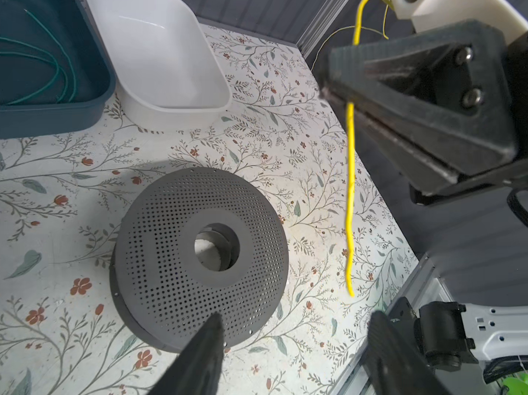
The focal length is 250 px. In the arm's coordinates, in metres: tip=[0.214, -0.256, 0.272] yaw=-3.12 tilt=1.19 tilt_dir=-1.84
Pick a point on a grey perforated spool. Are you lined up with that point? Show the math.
Grey perforated spool: at (169, 293)
Going straight down, the gripper lands at: (153, 362)
Offset right in the image ≈ -0.014 m (as if seen from straight overhead; perspective puts the point's pixel right of the landing spot)
Offset up in the image ≈ 0.050 m
Image right, in the arm's axes = (cos(yaw), sin(yaw)) = (cos(-3.12), sin(-3.12)) = (-1.000, -0.022)
Image up, in the arm's axes = (-sin(yaw), cos(yaw)) = (0.022, -1.000)
Move = offset right × image right + offset up × image up = -0.014 × (-1.000, -0.022) + 0.050 × (0.022, -1.000) = (0.015, -0.050) m
Goal = tip + move = (0.214, -0.256) + (0.015, -0.050) = (0.229, -0.306) m
Distance to move = √(0.015² + (-0.050)²) = 0.052 m
Lined up (within 0.02 m)? 0.052 ≥ 0.02, so no
